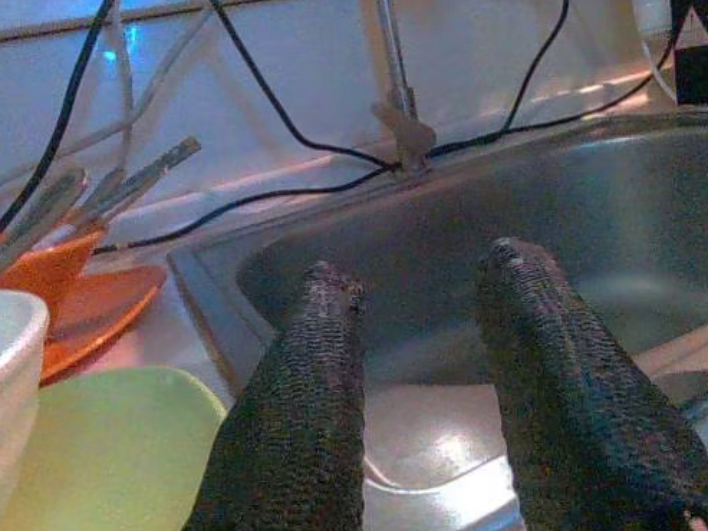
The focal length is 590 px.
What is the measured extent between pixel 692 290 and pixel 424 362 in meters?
0.28

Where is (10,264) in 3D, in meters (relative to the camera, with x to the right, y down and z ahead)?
(-0.103, 0.000, 0.178)

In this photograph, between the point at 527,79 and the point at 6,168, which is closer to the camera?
the point at 6,168

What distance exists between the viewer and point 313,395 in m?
0.07

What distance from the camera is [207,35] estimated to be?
1.668 feet

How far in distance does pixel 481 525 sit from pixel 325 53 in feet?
1.65

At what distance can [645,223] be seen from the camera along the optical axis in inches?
23.00

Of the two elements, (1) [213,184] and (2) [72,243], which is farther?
(1) [213,184]

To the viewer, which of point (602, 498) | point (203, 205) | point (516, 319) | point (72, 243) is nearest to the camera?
point (602, 498)

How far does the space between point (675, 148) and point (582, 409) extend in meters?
0.58

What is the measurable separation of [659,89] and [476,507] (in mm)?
698

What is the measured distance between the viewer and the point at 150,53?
1.628 ft

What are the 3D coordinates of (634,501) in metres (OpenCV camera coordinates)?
(0.027, 0.022, 0.054)

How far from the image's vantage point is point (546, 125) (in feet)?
2.25

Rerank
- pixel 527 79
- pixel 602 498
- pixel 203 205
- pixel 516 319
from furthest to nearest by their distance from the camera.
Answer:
pixel 527 79, pixel 203 205, pixel 516 319, pixel 602 498

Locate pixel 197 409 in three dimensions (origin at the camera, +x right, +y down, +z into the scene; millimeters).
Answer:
(-52, 48, 197)

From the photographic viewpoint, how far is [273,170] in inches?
22.55

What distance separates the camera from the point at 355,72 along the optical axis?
574 millimetres

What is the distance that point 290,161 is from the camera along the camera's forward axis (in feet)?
1.88

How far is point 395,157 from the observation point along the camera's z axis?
60.7cm

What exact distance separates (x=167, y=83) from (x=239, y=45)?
0.273 feet

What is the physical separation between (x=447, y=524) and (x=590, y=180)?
20.87 inches

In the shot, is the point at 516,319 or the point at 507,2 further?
the point at 507,2
